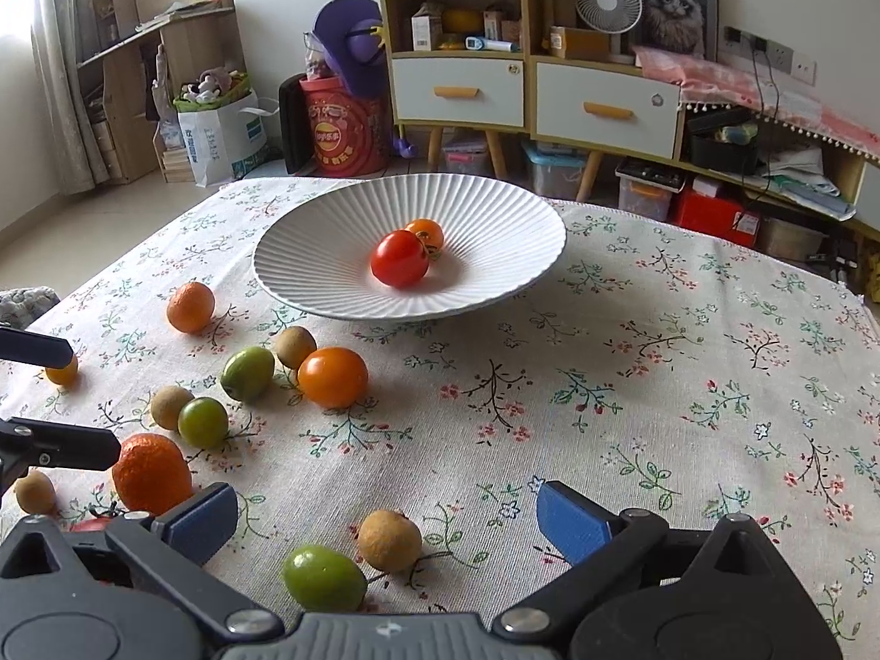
I'm about to grab the tan fruit located at <389, 541>. How wide is it?
0.026 m.

I'm about to grab the orange tomato located at <333, 377>. How wide is it?
0.035 m.

I'm about to grab the red tomato located at <399, 262>. How wide is it?
0.037 m.

